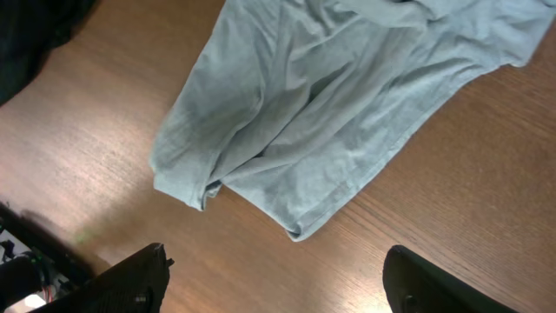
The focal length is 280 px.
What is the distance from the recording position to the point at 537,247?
0.292 metres

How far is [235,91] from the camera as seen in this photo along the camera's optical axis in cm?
35.0

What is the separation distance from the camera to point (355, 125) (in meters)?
0.321

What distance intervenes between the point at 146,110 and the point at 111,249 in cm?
22.8

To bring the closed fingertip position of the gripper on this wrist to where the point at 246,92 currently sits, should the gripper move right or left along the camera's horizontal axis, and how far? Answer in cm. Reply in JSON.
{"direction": "left", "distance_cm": 3.6}

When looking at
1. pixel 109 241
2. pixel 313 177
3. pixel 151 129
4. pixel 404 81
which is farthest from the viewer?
pixel 109 241

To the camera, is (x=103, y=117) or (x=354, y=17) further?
(x=103, y=117)

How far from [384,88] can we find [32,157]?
0.538 m

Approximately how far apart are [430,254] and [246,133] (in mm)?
253

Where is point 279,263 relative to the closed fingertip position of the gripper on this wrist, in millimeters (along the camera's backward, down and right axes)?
(-274, 105, 5)

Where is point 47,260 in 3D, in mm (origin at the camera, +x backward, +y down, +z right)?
(-443, 166, -362)

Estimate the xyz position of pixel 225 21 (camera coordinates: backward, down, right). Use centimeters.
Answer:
(-34.1, -16.4, -6.1)

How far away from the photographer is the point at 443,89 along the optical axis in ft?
0.964

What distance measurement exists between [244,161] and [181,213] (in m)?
0.144

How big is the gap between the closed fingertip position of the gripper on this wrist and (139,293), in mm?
41

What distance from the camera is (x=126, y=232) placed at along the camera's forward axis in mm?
425

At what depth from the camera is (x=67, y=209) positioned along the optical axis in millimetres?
449

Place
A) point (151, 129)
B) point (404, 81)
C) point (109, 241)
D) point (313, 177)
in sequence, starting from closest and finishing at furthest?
point (404, 81) < point (313, 177) < point (151, 129) < point (109, 241)

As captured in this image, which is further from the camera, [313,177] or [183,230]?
[183,230]

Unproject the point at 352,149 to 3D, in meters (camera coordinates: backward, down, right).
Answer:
(-0.325, -0.007, 0.088)

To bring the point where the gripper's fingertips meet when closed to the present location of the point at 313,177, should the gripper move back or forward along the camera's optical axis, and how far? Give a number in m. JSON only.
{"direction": "forward", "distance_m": 0.246}

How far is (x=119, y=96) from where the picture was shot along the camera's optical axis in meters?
0.393

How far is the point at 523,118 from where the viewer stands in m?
0.279

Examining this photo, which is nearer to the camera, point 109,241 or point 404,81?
point 404,81

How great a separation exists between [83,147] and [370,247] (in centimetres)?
42.9

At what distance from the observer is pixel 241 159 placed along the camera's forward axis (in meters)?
0.320
